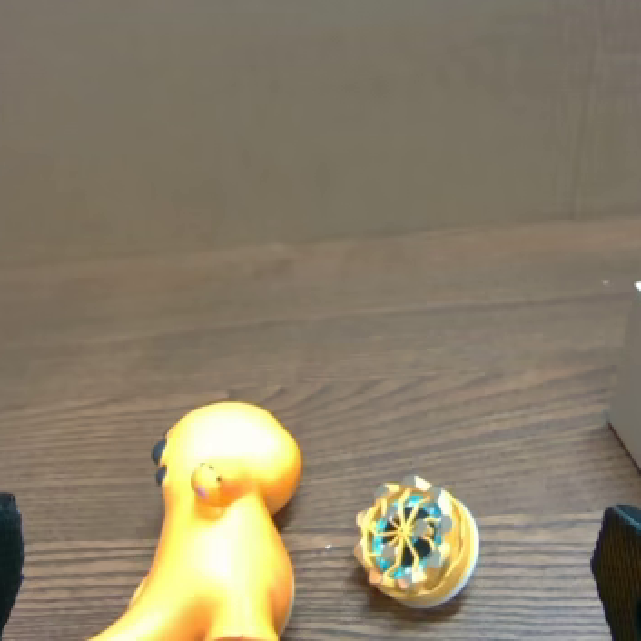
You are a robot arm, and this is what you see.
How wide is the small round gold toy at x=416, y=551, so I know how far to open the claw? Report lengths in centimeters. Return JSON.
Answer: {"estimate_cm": 5}
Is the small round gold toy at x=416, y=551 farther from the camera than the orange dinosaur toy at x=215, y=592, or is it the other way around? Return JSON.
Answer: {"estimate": "small round gold toy"}
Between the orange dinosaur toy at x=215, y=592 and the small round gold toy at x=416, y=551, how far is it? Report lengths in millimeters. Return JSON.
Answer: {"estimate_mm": 88}
